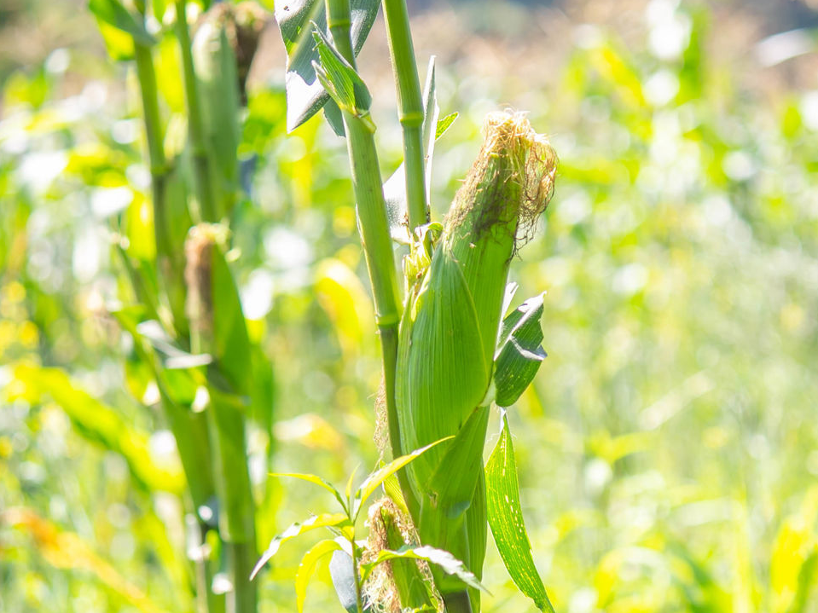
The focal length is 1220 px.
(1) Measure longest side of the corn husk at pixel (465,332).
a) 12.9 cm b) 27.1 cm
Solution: b)
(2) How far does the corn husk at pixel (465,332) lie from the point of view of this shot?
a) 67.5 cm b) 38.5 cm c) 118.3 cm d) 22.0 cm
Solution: a)
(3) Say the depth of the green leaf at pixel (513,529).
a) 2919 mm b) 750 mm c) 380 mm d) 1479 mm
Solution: b)
